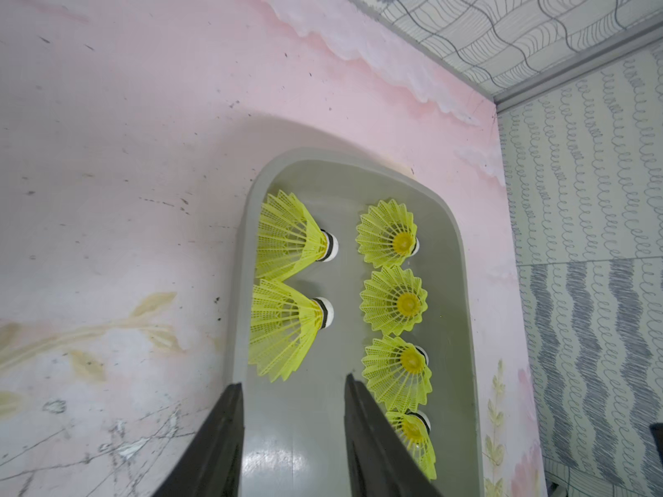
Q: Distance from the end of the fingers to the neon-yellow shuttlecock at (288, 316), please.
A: roughly 9.9 cm
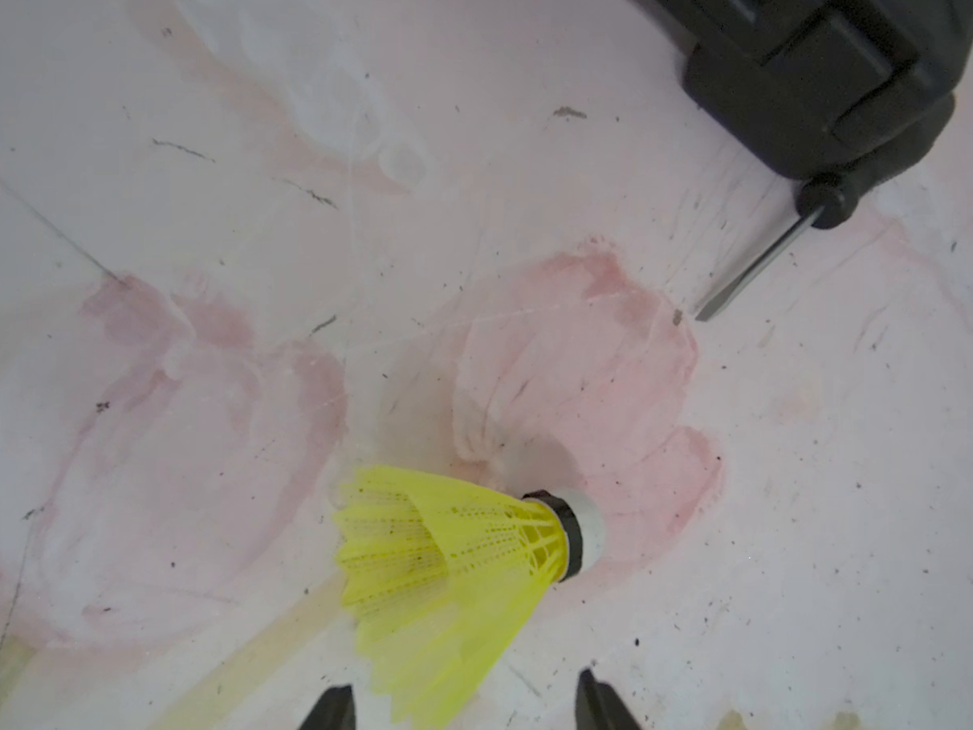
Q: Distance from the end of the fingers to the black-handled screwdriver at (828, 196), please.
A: roughly 23.3 cm
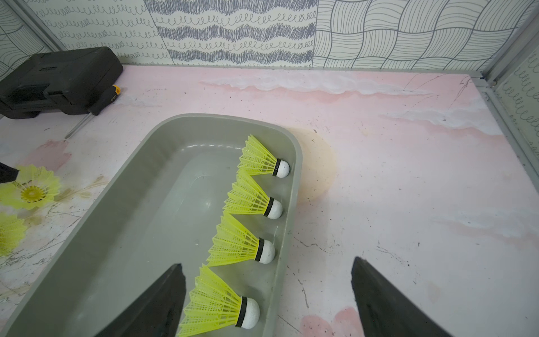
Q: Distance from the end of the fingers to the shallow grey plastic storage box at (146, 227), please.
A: roughly 26.8 cm
